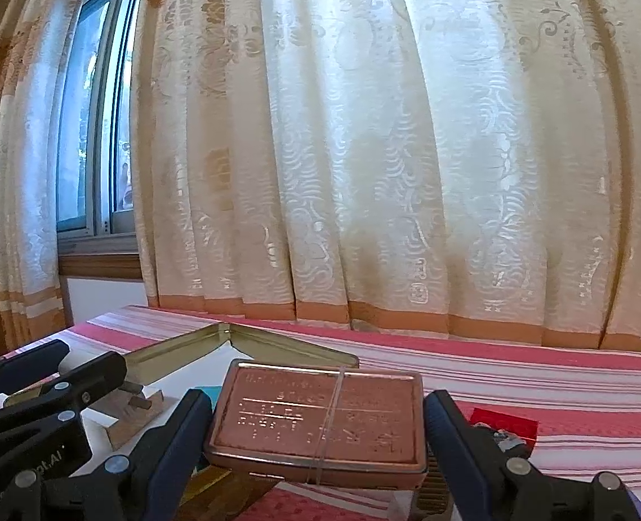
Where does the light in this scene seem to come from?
Daylight through the window and curtains

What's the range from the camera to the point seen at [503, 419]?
About 0.242m

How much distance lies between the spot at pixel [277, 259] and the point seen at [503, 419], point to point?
About 0.407m

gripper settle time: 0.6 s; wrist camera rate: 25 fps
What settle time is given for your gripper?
0.6 s

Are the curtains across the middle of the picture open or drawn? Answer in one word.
Drawn

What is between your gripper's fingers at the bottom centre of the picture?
It is a flat, copper-brown rectangular case with rounded corners.

